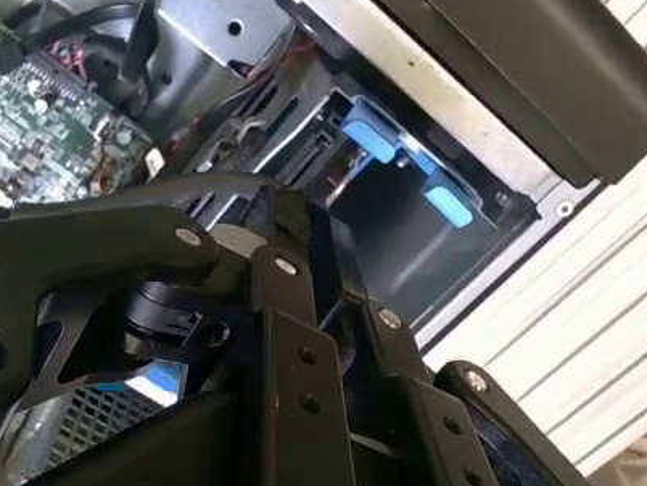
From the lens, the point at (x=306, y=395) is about 8 cm away.
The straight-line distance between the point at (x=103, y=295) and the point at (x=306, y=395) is 3 cm.
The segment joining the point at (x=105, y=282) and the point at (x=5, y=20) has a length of 26 cm.
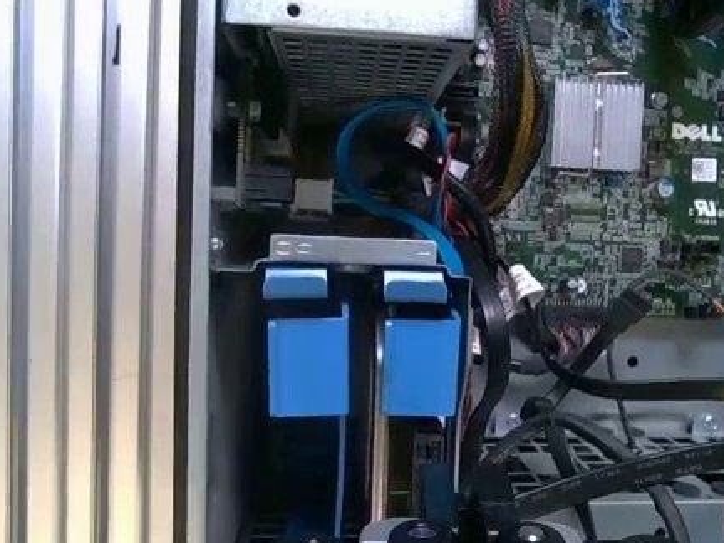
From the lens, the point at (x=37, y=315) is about 32 cm away.
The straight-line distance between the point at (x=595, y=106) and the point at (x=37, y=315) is 28 cm.
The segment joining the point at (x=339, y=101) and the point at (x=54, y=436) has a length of 22 cm.
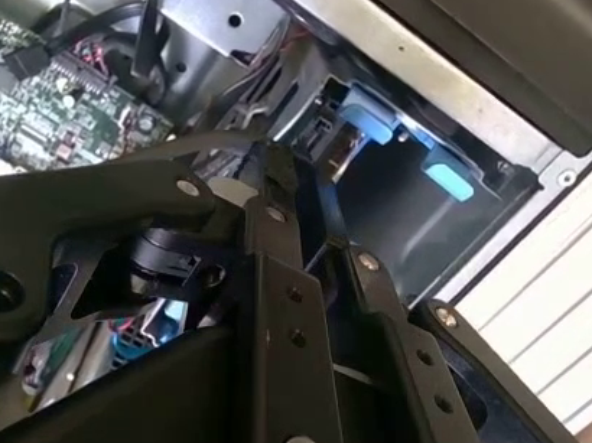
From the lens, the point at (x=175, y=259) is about 10 cm away.
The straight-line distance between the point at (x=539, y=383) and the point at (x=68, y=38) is 39 cm.
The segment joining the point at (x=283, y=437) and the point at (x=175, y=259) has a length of 5 cm.
